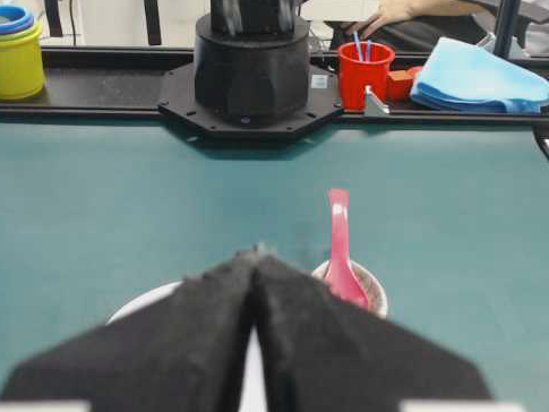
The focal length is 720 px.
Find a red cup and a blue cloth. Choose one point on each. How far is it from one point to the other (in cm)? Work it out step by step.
Red cup: at (365, 71), depth ≈ 83.7 cm
Blue cloth: at (480, 82), depth ≈ 86.9 cm
Difference across the image ≈ 14.5 cm
Depth difference = 86.9 − 83.7 = 3.2 cm
Distance = √(difference across the image² + depth difference²) = √(14.5² + 3.2²) = 14.8 cm
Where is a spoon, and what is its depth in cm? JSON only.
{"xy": [339, 245], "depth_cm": 53.6}
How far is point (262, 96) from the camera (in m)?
0.775
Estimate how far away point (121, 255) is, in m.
0.614
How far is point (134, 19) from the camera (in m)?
2.632
